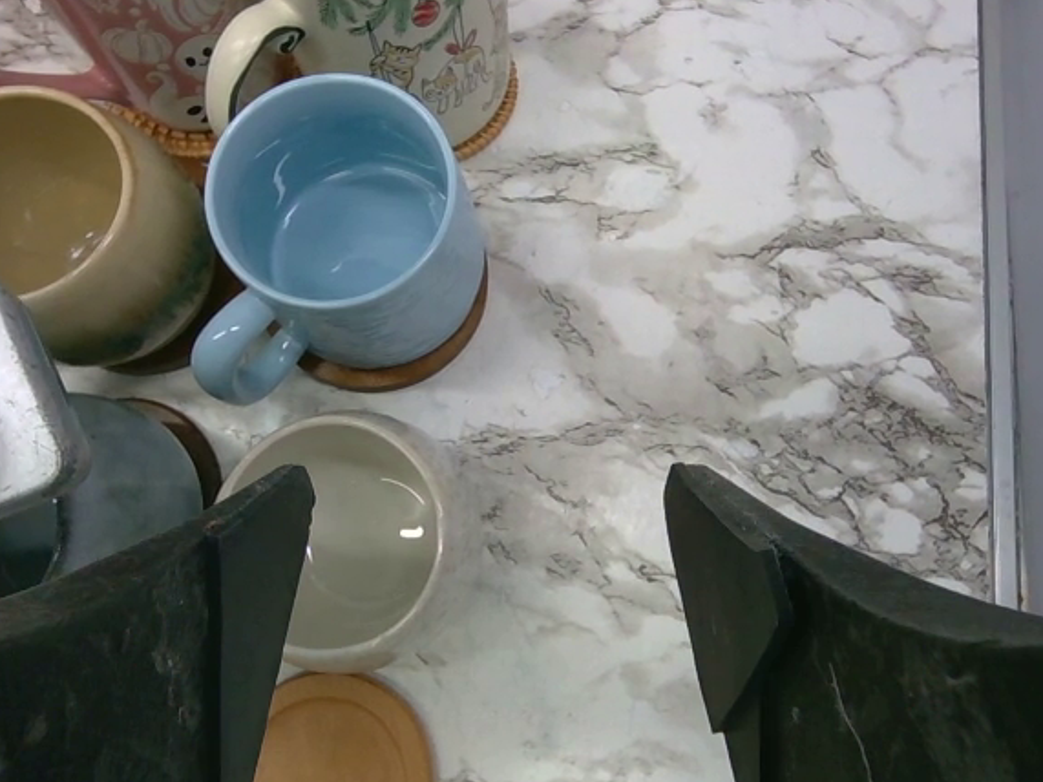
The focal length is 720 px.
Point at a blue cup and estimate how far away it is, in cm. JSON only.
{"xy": [340, 211], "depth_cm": 33.5}
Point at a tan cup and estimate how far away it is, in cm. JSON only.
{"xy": [61, 203], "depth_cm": 31.0}
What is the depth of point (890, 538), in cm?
32.9
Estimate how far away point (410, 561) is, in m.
0.31
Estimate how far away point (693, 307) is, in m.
0.35
